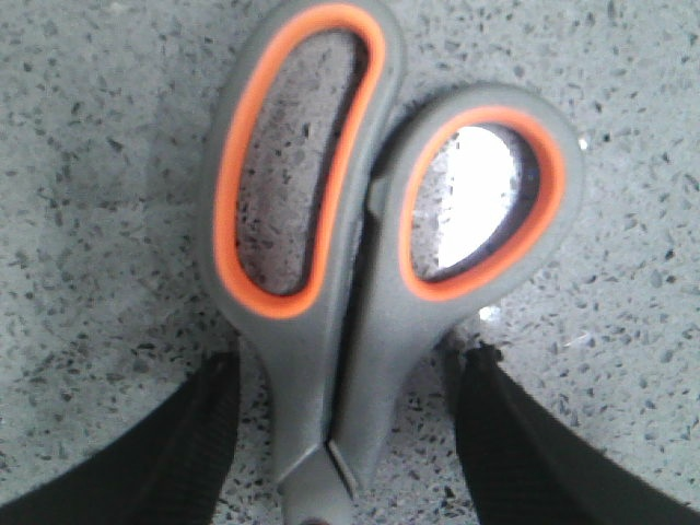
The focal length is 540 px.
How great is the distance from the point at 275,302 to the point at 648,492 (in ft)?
0.246

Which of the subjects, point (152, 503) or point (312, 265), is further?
point (312, 265)

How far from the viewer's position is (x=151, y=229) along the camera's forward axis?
122mm

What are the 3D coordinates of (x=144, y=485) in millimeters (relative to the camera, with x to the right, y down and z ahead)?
(-26, 30, 68)

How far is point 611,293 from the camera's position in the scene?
12.6 centimetres

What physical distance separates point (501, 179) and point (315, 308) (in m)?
0.051

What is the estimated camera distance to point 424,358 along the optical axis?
5.03 inches

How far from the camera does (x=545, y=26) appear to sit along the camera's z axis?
120mm

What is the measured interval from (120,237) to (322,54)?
0.061 meters

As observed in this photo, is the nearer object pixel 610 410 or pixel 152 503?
pixel 152 503

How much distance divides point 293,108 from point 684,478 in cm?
12.8

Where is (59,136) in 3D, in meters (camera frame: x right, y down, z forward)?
(-0.064, -0.023, 0.119)

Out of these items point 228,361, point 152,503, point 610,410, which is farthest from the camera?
point 610,410

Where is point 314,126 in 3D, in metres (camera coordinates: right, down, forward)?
(-0.008, -0.026, 0.121)

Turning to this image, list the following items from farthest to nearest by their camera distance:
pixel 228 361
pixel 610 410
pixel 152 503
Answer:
pixel 610 410, pixel 228 361, pixel 152 503

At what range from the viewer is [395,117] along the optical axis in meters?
0.120

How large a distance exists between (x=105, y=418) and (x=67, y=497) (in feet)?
0.217

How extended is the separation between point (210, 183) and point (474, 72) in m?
0.063

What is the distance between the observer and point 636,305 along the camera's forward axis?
0.415 feet

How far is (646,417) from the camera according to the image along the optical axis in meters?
0.129

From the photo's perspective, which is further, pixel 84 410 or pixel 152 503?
pixel 84 410

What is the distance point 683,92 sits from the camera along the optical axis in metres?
0.122

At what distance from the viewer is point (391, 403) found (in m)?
0.122
